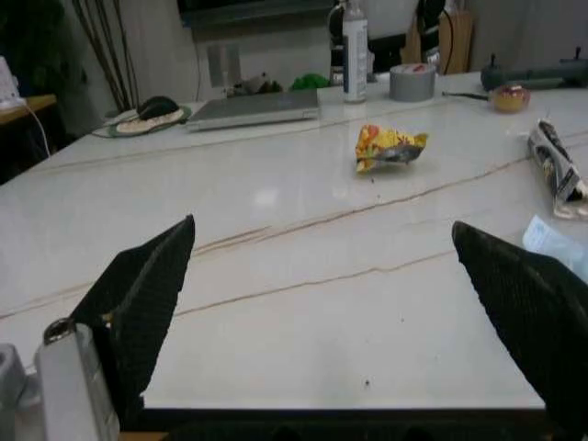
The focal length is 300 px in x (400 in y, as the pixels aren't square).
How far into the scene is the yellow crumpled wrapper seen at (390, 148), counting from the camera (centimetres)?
41.5 centimetres
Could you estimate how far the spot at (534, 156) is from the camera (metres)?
0.424 metres
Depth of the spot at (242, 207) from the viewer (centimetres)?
41.1 centimetres
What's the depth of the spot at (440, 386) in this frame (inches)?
7.9 inches
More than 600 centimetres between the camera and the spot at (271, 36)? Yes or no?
no
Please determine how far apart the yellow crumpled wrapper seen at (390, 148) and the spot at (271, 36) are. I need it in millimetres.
2216 millimetres
